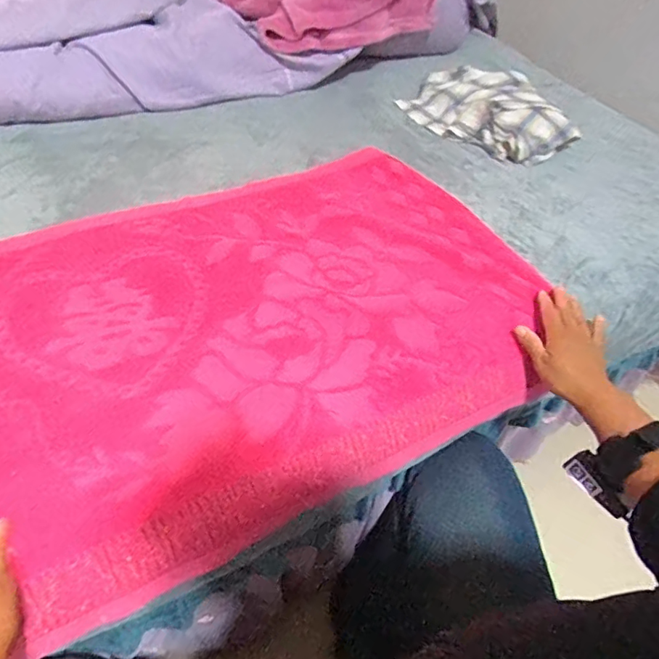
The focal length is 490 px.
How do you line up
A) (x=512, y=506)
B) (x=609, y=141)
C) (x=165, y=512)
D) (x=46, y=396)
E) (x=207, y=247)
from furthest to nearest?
(x=609, y=141) > (x=207, y=247) > (x=512, y=506) > (x=46, y=396) > (x=165, y=512)

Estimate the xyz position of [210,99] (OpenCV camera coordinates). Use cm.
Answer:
(-20.2, -39.3, 84.1)

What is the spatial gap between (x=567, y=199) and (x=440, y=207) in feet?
0.691

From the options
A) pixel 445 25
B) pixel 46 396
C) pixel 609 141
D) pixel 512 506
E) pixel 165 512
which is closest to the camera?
pixel 165 512

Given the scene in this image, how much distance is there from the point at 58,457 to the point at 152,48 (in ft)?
2.316

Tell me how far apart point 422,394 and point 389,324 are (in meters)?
0.092

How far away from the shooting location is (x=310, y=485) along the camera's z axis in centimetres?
47.3

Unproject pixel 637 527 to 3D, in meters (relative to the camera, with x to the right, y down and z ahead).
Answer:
(0.287, 0.184, 0.459)

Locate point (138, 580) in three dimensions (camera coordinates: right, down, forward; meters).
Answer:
(-0.160, 0.210, 0.412)

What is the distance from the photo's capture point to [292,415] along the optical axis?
1.613ft

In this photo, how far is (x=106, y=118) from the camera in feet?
2.628

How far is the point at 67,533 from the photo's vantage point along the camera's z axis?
16.07 inches

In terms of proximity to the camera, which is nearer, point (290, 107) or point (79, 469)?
point (79, 469)

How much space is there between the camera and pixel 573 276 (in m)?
0.655

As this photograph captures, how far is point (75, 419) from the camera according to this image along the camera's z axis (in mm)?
465

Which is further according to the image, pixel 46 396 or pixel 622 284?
pixel 622 284

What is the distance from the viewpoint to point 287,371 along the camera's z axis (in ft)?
1.717

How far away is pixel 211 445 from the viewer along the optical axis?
46.3cm

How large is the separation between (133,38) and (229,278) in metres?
0.520

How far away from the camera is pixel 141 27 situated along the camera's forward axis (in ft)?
2.729

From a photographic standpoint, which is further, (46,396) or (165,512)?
(46,396)

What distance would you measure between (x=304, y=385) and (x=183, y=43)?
67.6 cm

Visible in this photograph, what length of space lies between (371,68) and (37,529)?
0.941 metres
